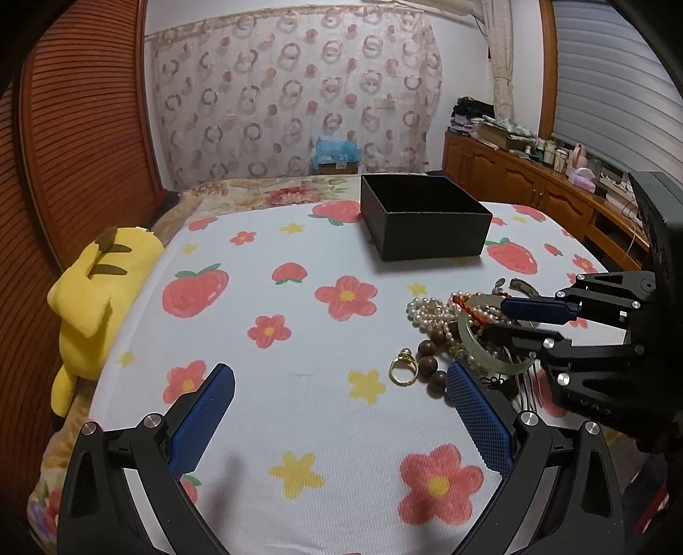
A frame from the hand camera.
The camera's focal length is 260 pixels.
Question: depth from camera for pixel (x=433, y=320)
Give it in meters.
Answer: about 0.203 m

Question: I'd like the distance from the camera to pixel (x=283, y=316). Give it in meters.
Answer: about 0.218 m

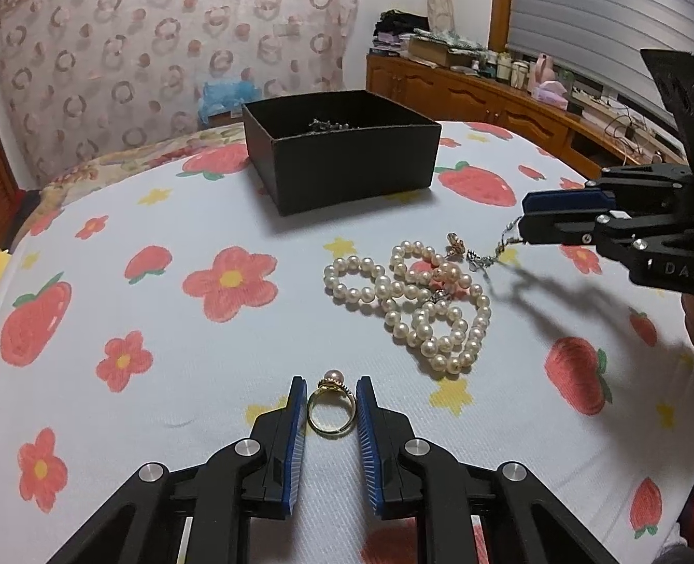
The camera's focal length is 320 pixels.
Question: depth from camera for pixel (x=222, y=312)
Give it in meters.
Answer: about 0.156 m

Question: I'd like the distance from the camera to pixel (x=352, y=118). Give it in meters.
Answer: about 0.300 m

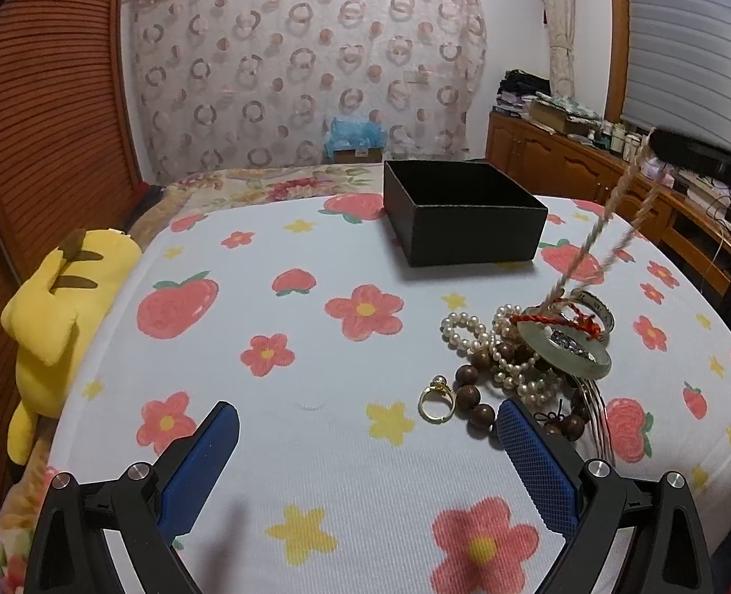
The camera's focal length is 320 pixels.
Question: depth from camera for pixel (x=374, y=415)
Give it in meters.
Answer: about 0.165 m

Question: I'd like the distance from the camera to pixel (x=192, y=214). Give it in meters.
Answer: about 0.942 m

